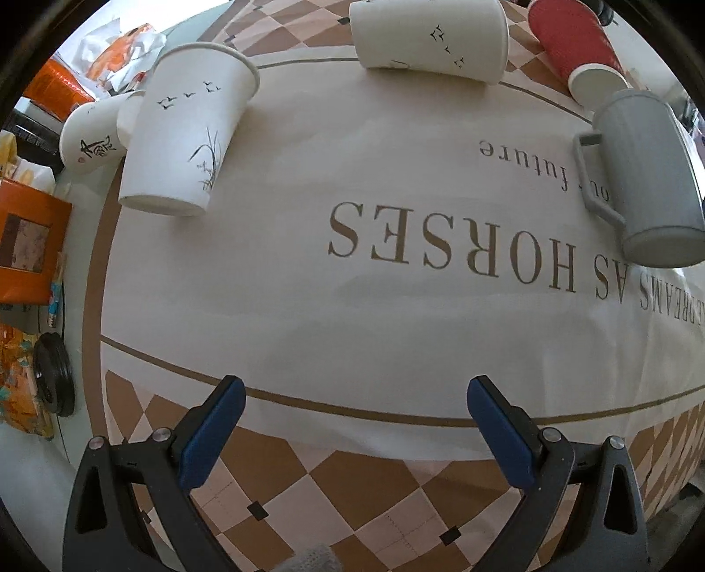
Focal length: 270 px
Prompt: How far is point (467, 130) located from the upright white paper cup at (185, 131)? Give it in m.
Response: approx. 0.155 meters

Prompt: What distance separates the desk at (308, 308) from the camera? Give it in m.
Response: approx. 0.129 meters

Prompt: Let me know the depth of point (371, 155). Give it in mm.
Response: approx. 133 millimeters

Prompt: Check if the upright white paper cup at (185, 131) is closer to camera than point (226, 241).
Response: yes

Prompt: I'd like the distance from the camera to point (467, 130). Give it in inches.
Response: approx. 5.1 inches

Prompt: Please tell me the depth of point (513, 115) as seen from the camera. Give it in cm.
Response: approx. 12.9 centimeters

